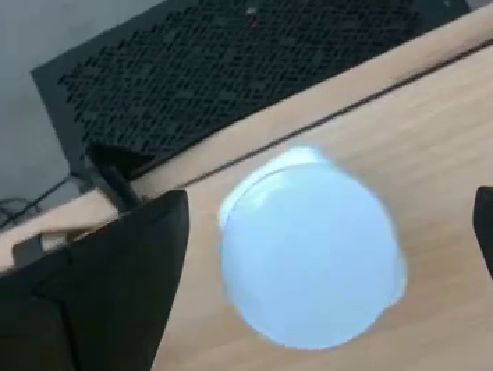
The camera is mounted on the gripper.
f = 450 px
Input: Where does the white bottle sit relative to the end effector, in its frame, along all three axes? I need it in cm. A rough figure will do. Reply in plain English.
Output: Should be 0 centimetres left, 1 centimetre down and 0 centimetres back.
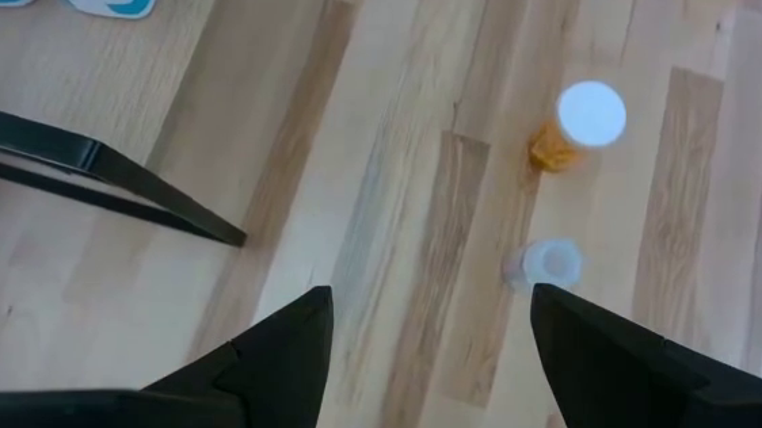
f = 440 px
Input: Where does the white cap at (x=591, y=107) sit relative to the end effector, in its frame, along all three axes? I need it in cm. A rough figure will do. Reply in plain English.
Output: Should be 12 centimetres right, 3 centimetres up and 20 centimetres forward.
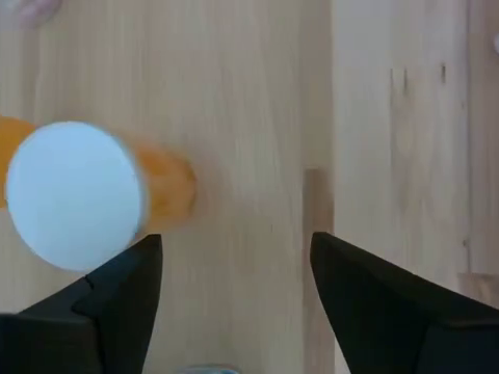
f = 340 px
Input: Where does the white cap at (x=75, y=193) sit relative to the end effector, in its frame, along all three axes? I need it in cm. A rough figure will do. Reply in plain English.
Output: Should be 5 centimetres left, 2 centimetres up and 0 centimetres back.
